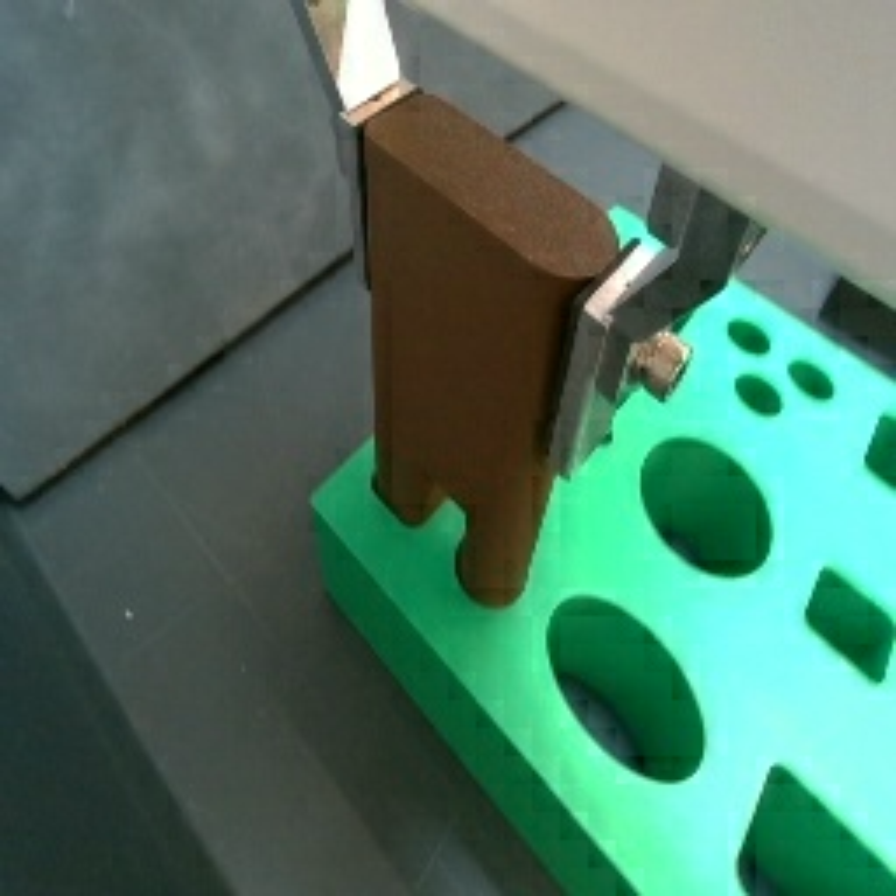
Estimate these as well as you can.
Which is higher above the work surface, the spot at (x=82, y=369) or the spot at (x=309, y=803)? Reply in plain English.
It's the spot at (x=82, y=369).

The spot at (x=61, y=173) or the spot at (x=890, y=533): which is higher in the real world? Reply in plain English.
It's the spot at (x=61, y=173).

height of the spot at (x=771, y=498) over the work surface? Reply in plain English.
It's 2.0 in up.

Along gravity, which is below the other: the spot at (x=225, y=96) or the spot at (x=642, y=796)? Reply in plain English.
It's the spot at (x=642, y=796).

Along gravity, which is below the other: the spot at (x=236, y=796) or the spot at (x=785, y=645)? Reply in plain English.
The spot at (x=236, y=796) is lower.

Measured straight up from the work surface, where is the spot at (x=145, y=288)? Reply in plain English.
Its height is 1.4 in.

